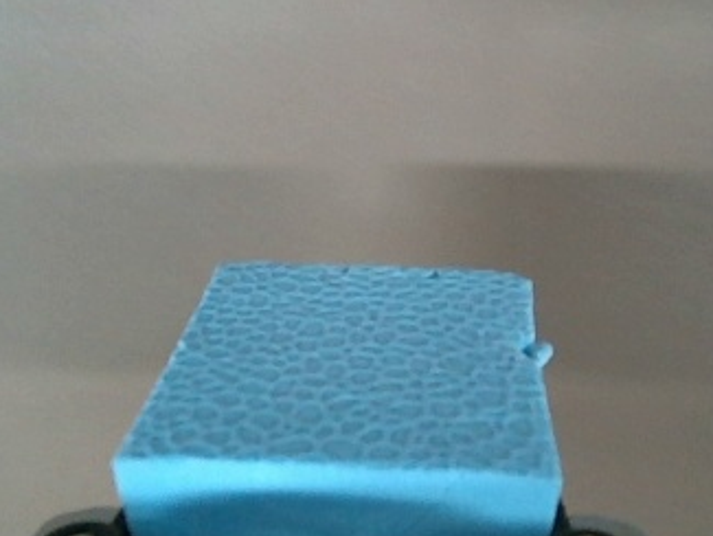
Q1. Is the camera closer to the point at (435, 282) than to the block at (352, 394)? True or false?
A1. False

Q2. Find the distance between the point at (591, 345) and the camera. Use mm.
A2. About 263 mm

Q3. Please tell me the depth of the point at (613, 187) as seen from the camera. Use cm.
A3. About 24.3 cm

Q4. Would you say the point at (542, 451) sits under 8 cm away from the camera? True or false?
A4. False

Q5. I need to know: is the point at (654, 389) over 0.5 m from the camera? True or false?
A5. False

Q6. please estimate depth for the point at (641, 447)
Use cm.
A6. About 27.5 cm

